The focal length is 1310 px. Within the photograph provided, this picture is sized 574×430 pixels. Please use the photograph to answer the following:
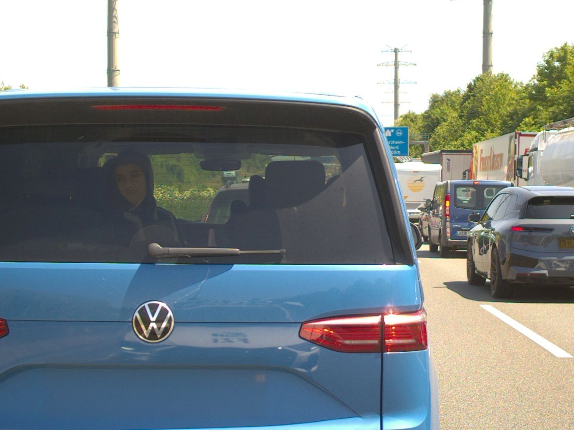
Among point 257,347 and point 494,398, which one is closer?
point 257,347

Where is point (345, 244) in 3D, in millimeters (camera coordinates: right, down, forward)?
(188, 93, 4227)

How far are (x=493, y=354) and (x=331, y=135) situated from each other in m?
8.75

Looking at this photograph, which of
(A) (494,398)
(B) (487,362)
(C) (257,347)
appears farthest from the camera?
(B) (487,362)

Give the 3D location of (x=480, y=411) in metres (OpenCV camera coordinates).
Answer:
(1.36, 1.37, 9.19)

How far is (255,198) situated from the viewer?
165 inches

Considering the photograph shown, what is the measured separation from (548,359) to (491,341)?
142cm

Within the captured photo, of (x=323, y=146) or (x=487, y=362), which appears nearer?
(x=323, y=146)

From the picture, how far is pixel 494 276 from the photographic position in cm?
2216

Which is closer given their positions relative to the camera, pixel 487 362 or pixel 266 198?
pixel 266 198

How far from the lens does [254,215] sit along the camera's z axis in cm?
430

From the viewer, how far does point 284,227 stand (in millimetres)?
4251

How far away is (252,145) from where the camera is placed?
419 centimetres

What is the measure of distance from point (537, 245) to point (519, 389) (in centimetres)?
850

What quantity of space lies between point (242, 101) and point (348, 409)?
111 cm

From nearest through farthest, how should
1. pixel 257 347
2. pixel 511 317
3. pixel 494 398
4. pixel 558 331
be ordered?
1. pixel 257 347
2. pixel 494 398
3. pixel 558 331
4. pixel 511 317

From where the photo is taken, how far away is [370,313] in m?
4.14

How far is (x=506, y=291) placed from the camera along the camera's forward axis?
19459 millimetres

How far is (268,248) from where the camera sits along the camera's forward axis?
4.39 metres

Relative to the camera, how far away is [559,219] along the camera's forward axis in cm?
1849

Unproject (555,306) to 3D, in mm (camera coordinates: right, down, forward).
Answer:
(3736, 1261, 18158)

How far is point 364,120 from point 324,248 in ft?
1.40

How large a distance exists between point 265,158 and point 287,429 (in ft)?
2.80
